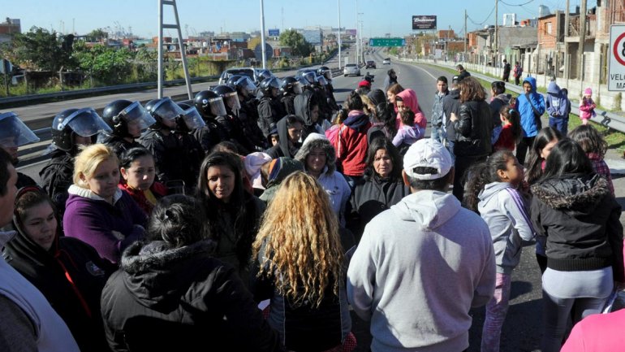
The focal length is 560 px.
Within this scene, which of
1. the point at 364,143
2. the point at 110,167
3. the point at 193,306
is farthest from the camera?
the point at 364,143

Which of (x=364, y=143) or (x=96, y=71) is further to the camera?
(x=96, y=71)

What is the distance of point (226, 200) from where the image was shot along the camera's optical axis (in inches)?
145

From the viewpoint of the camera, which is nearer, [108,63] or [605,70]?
[605,70]

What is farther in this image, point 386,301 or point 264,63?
point 264,63

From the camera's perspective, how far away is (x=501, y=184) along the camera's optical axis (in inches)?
151

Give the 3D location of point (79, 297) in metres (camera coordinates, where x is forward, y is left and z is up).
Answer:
(2.55, 1.05, -0.55)

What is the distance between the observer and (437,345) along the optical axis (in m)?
2.64

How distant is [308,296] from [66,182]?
2489mm

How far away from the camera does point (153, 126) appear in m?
5.82

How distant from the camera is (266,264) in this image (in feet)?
9.20

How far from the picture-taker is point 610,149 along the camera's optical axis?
38.3 feet

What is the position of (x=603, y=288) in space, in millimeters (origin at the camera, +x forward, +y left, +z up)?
(3406, -1758, -682)

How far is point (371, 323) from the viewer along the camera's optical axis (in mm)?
2795

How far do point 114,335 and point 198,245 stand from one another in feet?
1.77

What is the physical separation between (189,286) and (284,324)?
868 mm

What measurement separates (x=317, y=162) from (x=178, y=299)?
2.73 m

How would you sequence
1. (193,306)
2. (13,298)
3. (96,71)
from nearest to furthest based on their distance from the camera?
(13,298), (193,306), (96,71)

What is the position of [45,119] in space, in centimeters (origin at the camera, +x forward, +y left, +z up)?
(1861, 880, 188)

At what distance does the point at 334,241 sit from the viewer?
2.77 meters

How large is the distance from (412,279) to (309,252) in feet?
1.66

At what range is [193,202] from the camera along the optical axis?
94.5 inches

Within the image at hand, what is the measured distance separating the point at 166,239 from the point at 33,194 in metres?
1.02
